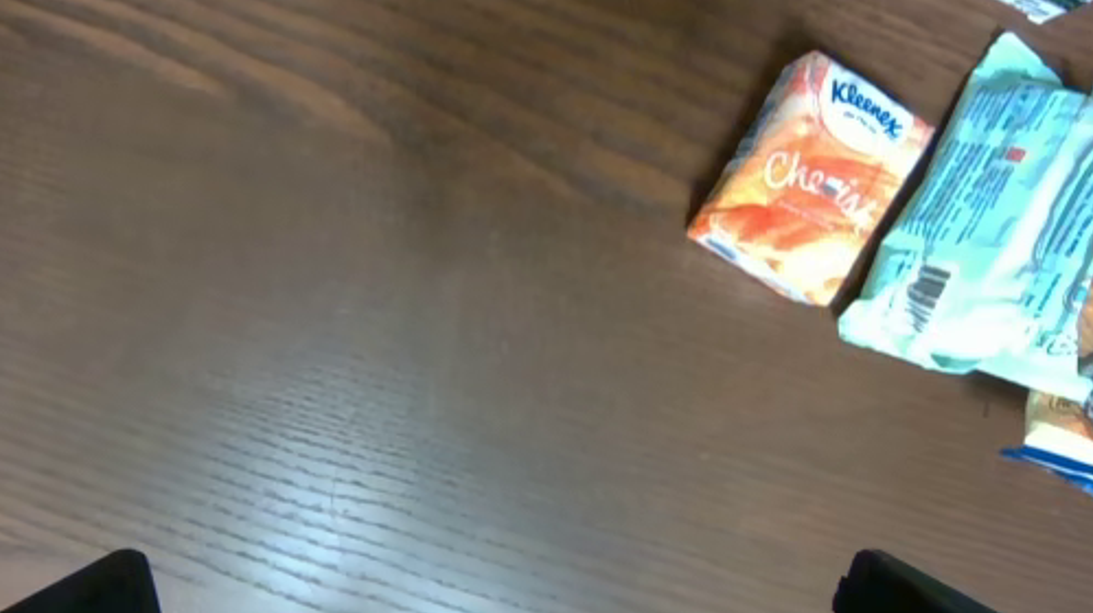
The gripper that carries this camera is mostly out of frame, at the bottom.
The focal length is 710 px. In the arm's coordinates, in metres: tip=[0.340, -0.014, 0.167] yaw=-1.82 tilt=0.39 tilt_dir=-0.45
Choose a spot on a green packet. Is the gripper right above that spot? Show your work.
Green packet: at (991, 252)
Where the gripper would land: (449, 398)
Error right in the image ≈ 0.185 m
Error up in the image ≈ 0.056 m
Image right, in the arm's axes = (cos(yaw), sin(yaw)) = (cos(-1.82), sin(-1.82)) = (-0.247, -0.969)
Image up, in the arm's axes = (-sin(yaw), cos(yaw)) = (0.969, -0.247)
Move = error right × image right + error up × image up = 0.185 × (-0.247, -0.969) + 0.056 × (0.969, -0.247) = (0.009, -0.193) m
New position = tip + move = (0.340, -0.014) + (0.009, -0.193) = (0.349, -0.207) m
Length of the move = √(0.009² + (-0.193)²) = 0.193 m
Lined up (within 0.02 m)? 0.193 ≥ 0.02, so no
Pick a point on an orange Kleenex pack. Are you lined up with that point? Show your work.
Orange Kleenex pack: at (833, 143)
Where the gripper would land: (449, 398)
Error right in the image ≈ 0.128 m
Error up in the image ≈ 0.092 m
Image right, in the arm's axes = (cos(yaw), sin(yaw)) = (cos(-1.82), sin(-1.82)) = (-0.247, -0.969)
Image up, in the arm's axes = (-sin(yaw), cos(yaw)) = (0.969, -0.247)
Move = error right × image right + error up × image up = 0.128 × (-0.247, -0.969) + 0.092 × (0.969, -0.247) = (0.058, -0.147) m
New position = tip + move = (0.340, -0.014) + (0.058, -0.147) = (0.398, -0.161) m
Length of the move = √(0.058² + (-0.147)²) = 0.158 m
Lined up (within 0.02 m)? 0.158 ≥ 0.02, so no
